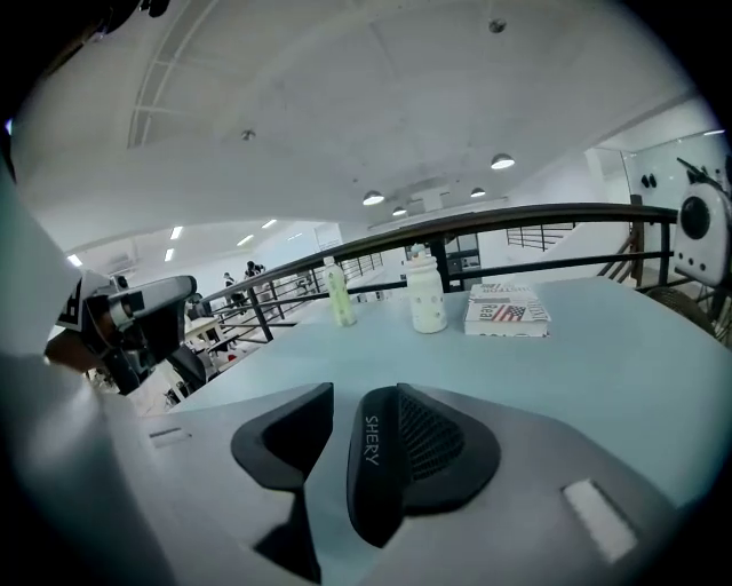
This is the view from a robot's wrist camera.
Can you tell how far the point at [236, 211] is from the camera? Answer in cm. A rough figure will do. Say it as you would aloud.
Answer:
two hundred forty-two centimetres
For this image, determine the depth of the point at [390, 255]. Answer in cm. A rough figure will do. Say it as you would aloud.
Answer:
seven hundred seventy-six centimetres
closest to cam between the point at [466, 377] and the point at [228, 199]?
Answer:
the point at [466, 377]
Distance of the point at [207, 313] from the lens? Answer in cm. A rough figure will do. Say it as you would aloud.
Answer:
two hundred three centimetres
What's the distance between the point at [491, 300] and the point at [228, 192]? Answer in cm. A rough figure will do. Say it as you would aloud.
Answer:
three hundred sixty-five centimetres
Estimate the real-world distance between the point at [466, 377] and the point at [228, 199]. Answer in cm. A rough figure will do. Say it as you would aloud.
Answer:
three hundred sixty-four centimetres
